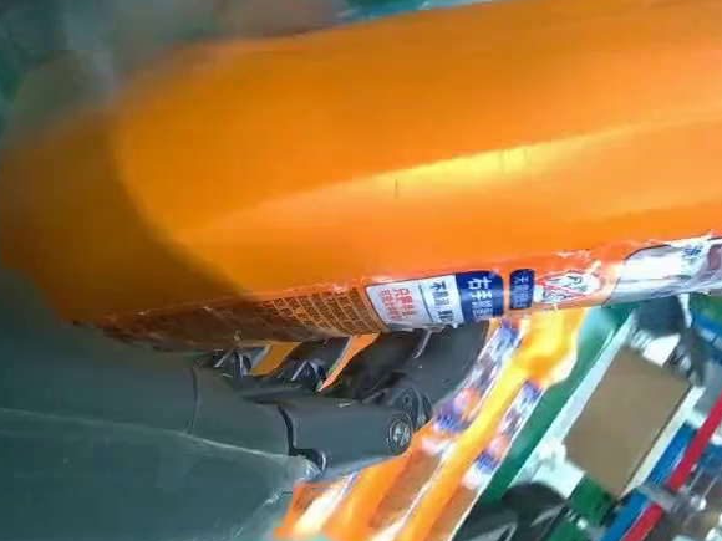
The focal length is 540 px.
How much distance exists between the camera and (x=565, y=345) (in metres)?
0.435

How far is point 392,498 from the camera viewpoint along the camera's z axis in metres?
0.312

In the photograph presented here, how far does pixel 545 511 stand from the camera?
732 millimetres

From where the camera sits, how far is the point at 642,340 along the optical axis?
0.899 metres

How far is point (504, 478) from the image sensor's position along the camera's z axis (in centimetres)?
67.7

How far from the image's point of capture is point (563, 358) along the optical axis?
439 millimetres

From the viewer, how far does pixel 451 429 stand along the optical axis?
337mm

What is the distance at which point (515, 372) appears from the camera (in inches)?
16.47

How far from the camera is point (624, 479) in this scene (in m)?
0.796

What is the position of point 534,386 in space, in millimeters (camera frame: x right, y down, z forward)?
(141, 94, 436)
